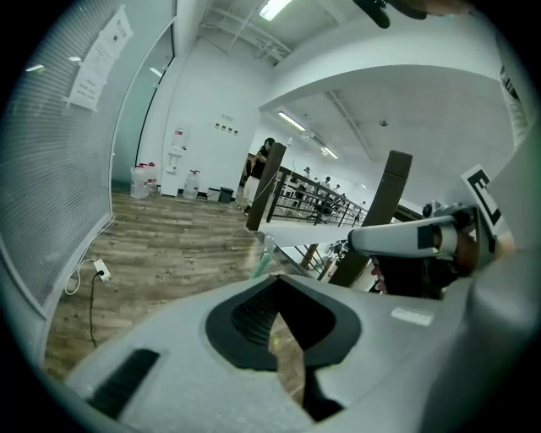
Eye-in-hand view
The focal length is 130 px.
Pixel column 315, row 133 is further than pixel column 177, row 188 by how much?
around 2.44m
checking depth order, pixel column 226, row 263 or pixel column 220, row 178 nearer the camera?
pixel column 226, row 263
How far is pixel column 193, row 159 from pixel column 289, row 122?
around 3.55m
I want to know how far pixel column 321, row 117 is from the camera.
around 3.56m
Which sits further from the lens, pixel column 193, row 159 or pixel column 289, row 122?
pixel column 289, row 122
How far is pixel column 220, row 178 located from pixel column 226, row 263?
around 2.00m
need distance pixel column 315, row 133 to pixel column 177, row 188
around 5.08m
